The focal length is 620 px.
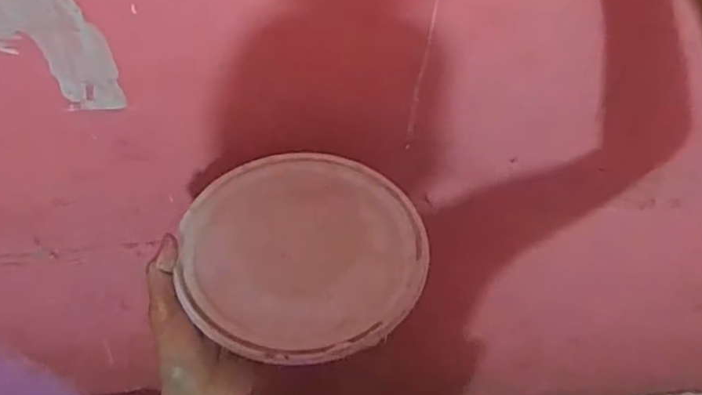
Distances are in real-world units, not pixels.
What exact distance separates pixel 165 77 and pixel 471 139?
0.29 meters

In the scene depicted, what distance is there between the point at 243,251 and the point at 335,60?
0.18 metres

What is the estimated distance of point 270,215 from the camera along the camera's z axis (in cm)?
47.5

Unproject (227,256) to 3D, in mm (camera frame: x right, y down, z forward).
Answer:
(-90, 43, 448)

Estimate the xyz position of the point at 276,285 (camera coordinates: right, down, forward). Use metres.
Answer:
(-0.052, 0.062, 0.435)

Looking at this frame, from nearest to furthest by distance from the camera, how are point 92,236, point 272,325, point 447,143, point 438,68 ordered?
point 272,325 → point 438,68 → point 447,143 → point 92,236

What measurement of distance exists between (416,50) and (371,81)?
2.02 inches

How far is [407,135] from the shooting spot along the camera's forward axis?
0.59 m

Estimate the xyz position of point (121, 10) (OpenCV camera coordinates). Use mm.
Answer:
(-159, -130, 427)

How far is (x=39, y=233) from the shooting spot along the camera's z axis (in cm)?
67.0

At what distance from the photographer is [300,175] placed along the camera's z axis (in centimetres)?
50.3

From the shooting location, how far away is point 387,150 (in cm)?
60.4

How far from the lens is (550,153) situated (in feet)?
2.13

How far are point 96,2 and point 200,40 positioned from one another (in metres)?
0.08

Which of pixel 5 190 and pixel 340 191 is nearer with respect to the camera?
pixel 340 191

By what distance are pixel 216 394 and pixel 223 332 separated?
0.04 m

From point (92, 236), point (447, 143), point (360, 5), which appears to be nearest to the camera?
point (360, 5)

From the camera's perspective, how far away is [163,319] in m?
0.41

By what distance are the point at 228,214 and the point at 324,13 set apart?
0.17 meters

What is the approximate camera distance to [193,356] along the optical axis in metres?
0.41

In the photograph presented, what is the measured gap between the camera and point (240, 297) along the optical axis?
0.43 m

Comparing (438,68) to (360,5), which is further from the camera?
(438,68)
